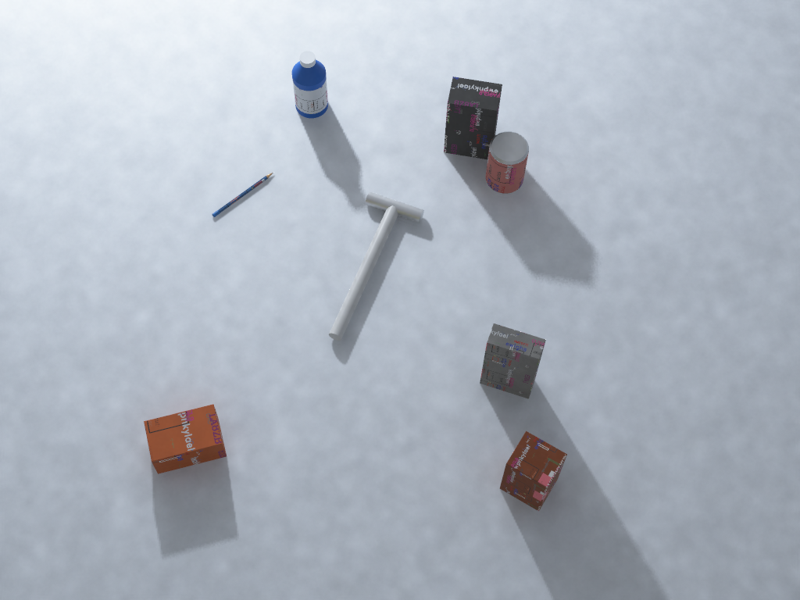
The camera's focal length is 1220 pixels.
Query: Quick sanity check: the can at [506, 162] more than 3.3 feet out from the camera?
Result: yes
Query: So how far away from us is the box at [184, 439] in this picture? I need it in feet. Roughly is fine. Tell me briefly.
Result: Around 7 feet.
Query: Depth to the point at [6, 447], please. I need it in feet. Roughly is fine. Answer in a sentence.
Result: It's about 7 feet away.
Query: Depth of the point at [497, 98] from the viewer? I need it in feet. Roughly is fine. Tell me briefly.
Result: 7 feet or so.
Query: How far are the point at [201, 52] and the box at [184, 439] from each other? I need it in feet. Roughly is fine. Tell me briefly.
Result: Estimated: 3 feet.
